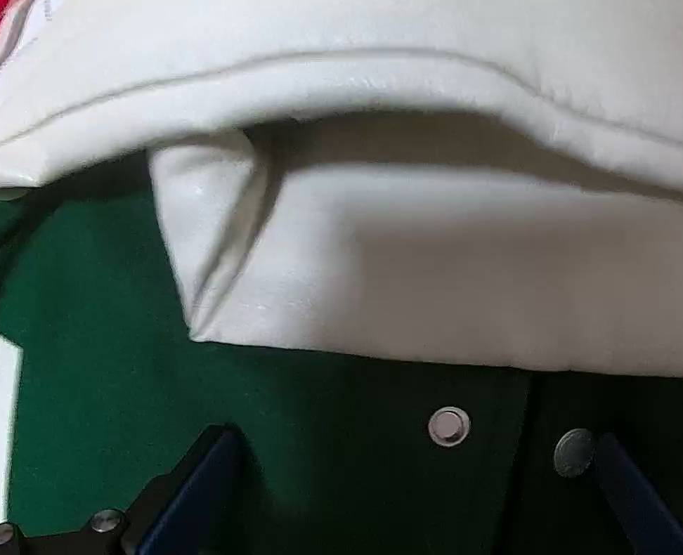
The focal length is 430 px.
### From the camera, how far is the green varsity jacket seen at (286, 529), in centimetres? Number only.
10.8

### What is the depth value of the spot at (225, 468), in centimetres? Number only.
10.4

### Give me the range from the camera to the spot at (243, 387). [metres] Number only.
0.121

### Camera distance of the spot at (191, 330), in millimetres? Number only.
124

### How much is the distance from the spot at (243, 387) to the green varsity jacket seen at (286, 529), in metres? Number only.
0.043

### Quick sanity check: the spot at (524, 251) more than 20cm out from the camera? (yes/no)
no

